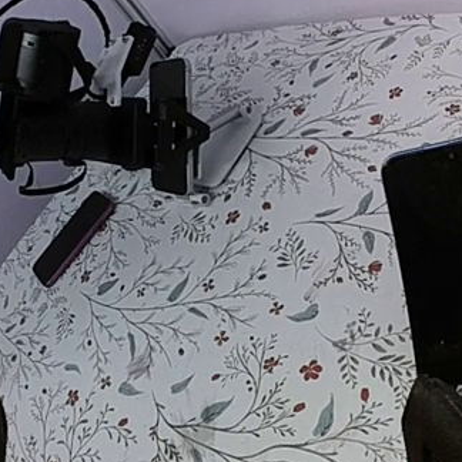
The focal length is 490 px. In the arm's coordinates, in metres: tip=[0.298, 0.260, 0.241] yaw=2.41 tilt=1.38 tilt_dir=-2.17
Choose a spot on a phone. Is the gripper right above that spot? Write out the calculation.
Phone: pixel (447, 190)
Where the gripper would land: below the image
Error right in the image ≈ 0.077 m
Error up in the image ≈ 0.137 m
Image right, in the arm's axes = (cos(yaw), sin(yaw)) = (cos(2.41), sin(2.41)) = (-0.744, 0.668)
Image up, in the arm's axes = (-sin(yaw), cos(yaw)) = (-0.668, -0.744)
Move = error right * image right + error up * image up = 0.077 * (-0.744, 0.668) + 0.137 * (-0.668, -0.744) = (-0.149, -0.050) m
Goal = tip + move = (0.298, 0.260) + (-0.149, -0.050) = (0.149, 0.210) m
Distance to move = sqrt((-0.149)^2 + (-0.050)^2) = 0.157 m
Lined up (within 0.02 m)? 0.157 >= 0.02, so no
